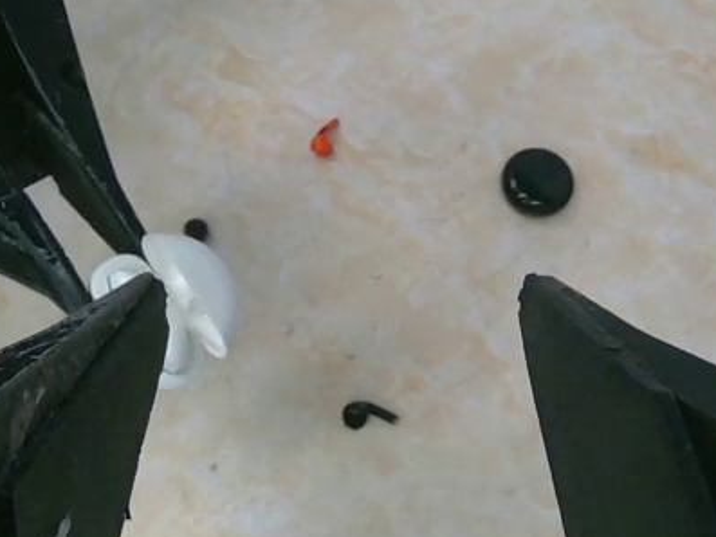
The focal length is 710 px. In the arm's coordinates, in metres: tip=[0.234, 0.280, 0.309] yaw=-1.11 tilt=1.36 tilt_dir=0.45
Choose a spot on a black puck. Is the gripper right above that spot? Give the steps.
Black puck: pixel (536, 177)
Where the gripper would land: (327, 462)
Gap right in the image ≈ 0.134 m
Gap up in the image ≈ 0.176 m
Image right, in the arm's axes = (cos(yaw), sin(yaw)) = (cos(-1.11), sin(-1.11)) = (0.445, -0.896)
Image up, in the arm's axes = (-sin(yaw), cos(yaw)) = (0.896, 0.445)
Move = gap right · image right + gap up · image up = 0.134 · (0.445, -0.896) + 0.176 · (0.896, 0.445) = (0.217, -0.042) m
New position = tip + move = (0.234, 0.280) + (0.217, -0.042) = (0.451, 0.238) m
Distance to move = √(0.217² + (-0.042)²) = 0.221 m
Lined up (within 0.02 m)? 0.221 ≥ 0.02, so no
